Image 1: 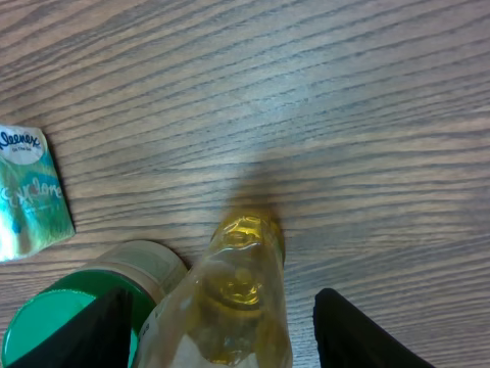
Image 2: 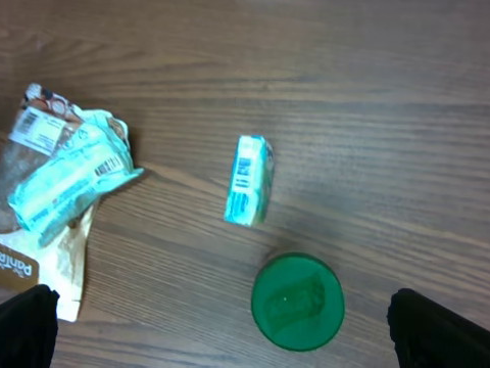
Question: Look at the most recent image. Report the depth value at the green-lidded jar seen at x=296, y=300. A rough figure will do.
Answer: about 230 millimeters

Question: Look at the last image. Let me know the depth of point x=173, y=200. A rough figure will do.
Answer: about 339 millimeters

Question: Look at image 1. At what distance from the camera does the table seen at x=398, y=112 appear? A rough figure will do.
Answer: about 195 millimeters

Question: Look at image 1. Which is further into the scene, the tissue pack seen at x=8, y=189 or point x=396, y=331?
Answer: point x=396, y=331

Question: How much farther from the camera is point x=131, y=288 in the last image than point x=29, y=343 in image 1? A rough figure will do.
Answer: 205 millimeters

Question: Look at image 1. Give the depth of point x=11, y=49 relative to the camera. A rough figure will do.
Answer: about 213 millimeters

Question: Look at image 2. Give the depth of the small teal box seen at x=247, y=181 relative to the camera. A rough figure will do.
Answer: about 275 millimeters

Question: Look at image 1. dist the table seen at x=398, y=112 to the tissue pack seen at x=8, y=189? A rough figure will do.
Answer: about 223 millimeters

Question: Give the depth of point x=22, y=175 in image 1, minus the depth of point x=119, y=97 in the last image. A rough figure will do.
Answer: -174 millimeters

